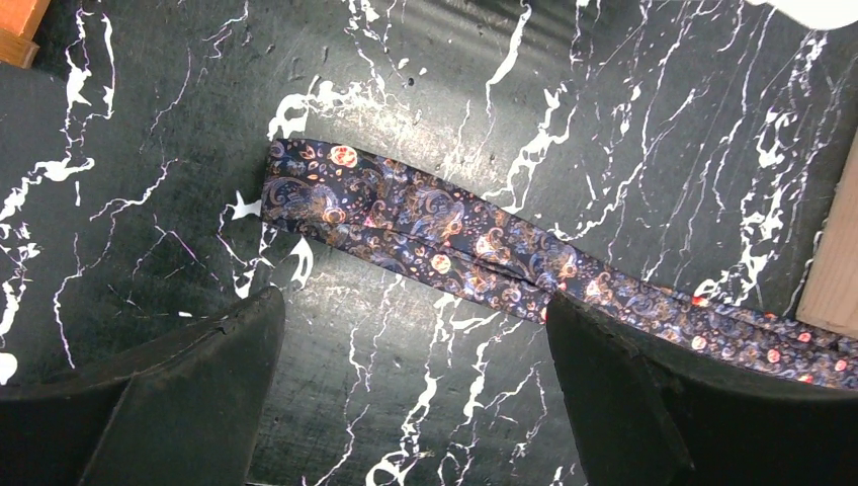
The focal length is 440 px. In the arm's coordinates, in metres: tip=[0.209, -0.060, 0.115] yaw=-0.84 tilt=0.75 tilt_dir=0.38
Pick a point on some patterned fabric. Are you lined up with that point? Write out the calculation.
Patterned fabric: at (347, 196)
Going straight down, the gripper lands at: (362, 248)
Offset right in the picture ≈ -0.009 m
Offset up in the picture ≈ 0.029 m
Picture right, in the arm's axes = (cos(yaw), sin(yaw)) = (cos(-0.84), sin(-0.84)) = (0.667, -0.745)
Picture up, in the arm's axes = (-sin(yaw), cos(yaw)) = (0.745, 0.667)
Move = offset right · picture right + offset up · picture up = -0.009 · (0.667, -0.745) + 0.029 · (0.745, 0.667) = (0.016, 0.026) m
New position = tip + move = (0.209, -0.060) + (0.016, 0.026) = (0.225, -0.034) m
Distance to move = √(0.016² + 0.026²) = 0.031 m
Lined up (within 0.02 m)? 0.031 ≥ 0.02, so no
